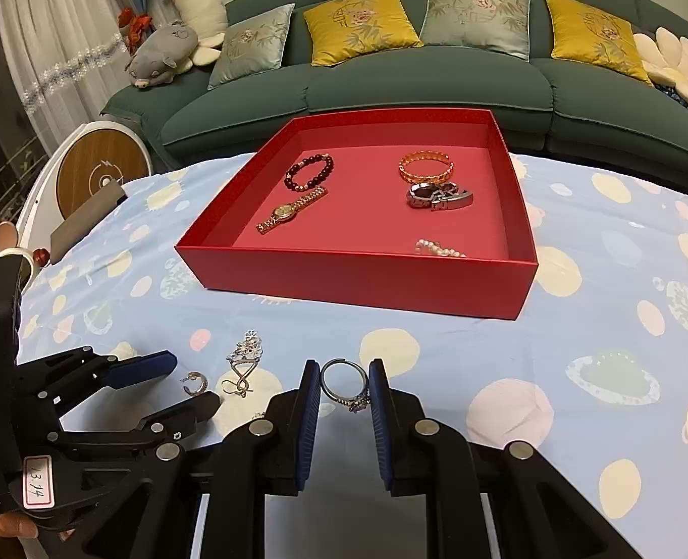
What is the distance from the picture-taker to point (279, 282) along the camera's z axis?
20.4 centimetres

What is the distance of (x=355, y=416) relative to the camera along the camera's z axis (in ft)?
0.503

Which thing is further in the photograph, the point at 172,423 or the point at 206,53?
the point at 206,53

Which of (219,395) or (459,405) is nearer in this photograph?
(459,405)

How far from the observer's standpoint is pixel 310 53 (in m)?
1.075

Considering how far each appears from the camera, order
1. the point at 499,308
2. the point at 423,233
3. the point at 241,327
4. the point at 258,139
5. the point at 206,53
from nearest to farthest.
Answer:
the point at 499,308 < the point at 241,327 < the point at 423,233 < the point at 258,139 < the point at 206,53

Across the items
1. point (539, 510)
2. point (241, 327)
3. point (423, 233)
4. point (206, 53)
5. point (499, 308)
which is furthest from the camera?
point (206, 53)

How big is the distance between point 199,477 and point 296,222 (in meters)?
0.240

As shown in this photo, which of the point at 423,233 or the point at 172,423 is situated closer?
the point at 172,423

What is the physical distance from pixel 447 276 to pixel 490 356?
53 mm

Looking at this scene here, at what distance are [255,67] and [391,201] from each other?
47.98 inches

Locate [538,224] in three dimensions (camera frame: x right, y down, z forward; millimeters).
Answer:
(160, -46, 217)

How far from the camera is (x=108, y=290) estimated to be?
0.287m

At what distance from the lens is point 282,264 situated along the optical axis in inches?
7.37

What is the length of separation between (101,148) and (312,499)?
4.338 feet

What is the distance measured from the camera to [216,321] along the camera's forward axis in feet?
0.721

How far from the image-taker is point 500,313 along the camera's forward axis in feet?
0.550

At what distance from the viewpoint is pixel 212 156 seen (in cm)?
107.9

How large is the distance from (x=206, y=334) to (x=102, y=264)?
0.867ft

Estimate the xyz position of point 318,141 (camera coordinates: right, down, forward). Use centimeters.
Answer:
(-3.2, -17.6, 36.7)

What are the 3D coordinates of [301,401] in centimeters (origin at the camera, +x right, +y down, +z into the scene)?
(-1.4, 3.9, 9.3)

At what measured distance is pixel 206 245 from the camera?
241 mm

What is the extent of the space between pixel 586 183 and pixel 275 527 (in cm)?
38.8
